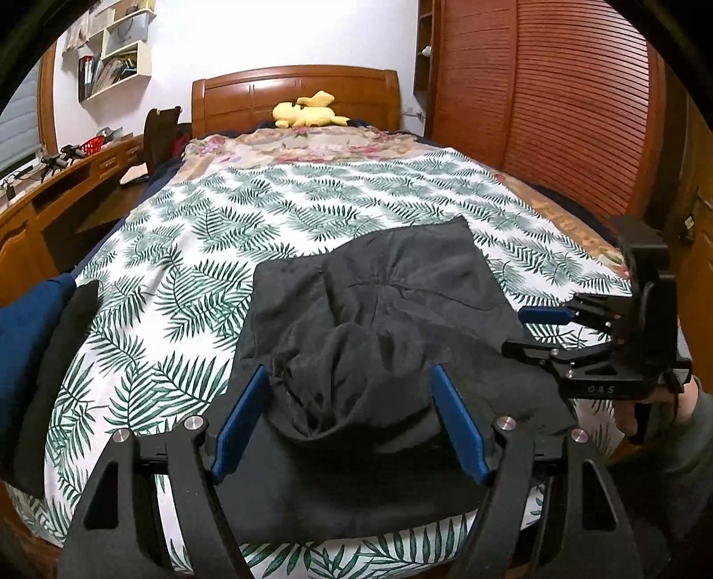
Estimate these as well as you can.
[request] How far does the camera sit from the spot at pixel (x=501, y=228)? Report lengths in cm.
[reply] It's about 54.5 cm away.
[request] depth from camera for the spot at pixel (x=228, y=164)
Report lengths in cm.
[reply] Its depth is about 92.0 cm.
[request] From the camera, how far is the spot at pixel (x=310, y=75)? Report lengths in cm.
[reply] 131.9 cm, roughly.
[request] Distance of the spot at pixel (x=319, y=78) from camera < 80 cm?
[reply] no
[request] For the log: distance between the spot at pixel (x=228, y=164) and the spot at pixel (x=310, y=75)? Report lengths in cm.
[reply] Just about 101.5 cm.
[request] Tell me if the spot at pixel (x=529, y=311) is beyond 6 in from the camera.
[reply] yes
